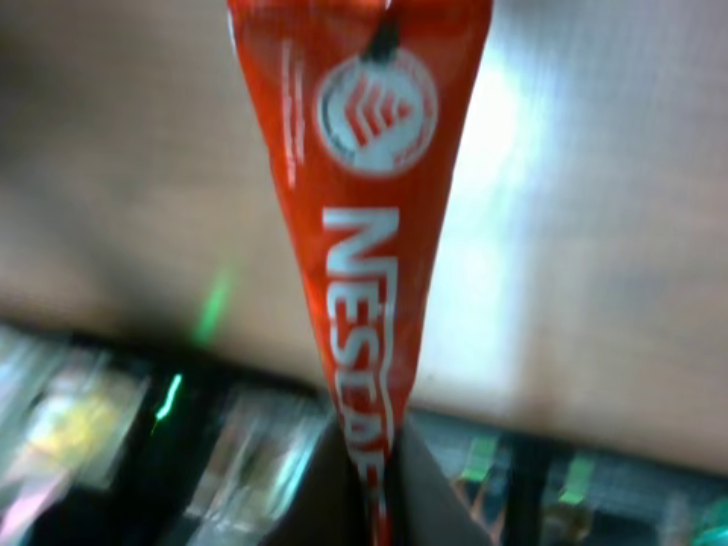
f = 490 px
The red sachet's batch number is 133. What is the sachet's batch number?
The red sachet's batch number is 133.
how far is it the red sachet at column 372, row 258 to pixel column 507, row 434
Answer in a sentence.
I'd say 29.5cm.
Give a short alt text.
Red Nescafé sachet held in a gripper
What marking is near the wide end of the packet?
There is a round white emblem with red curved stripes inside it.
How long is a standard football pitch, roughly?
About 105 metres
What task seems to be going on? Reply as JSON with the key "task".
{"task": "holding or moving a red Nescafé sachet with a gripper"}
